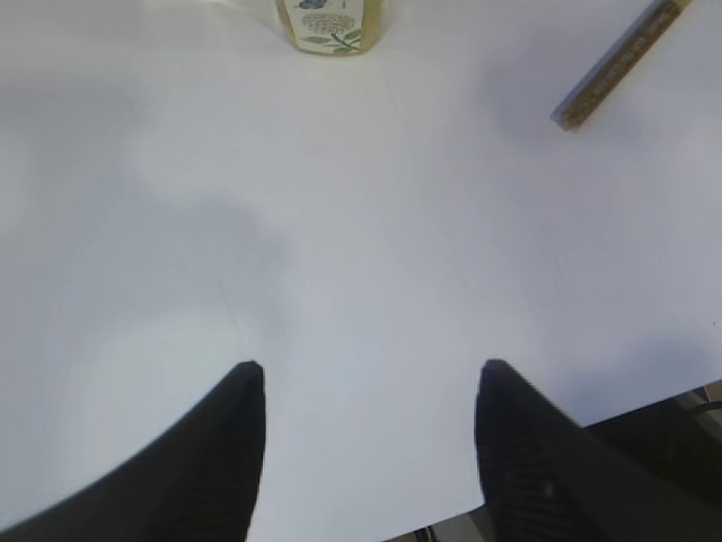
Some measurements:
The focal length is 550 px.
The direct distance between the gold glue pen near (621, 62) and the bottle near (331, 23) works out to 6.9 inches.
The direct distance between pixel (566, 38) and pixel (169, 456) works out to 13.5 inches.
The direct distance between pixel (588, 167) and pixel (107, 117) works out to 11.6 inches.
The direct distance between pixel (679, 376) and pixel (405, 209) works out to 7.6 inches.
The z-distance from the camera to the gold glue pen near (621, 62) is 13.1 inches.
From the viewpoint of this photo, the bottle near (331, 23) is 11.5 inches away.
